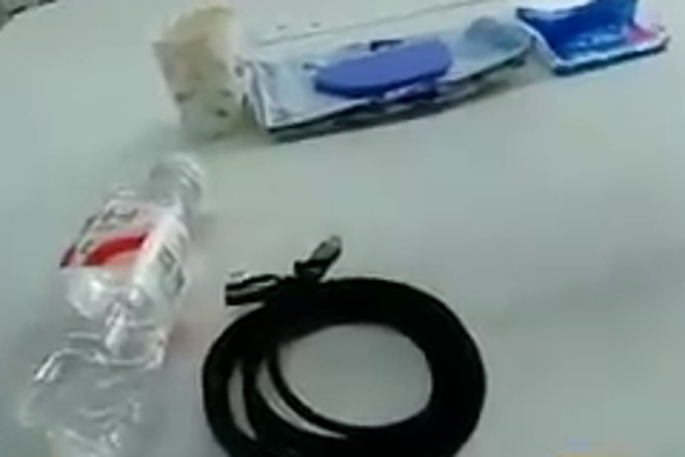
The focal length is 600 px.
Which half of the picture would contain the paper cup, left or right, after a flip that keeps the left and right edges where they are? left
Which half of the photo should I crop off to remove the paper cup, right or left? left
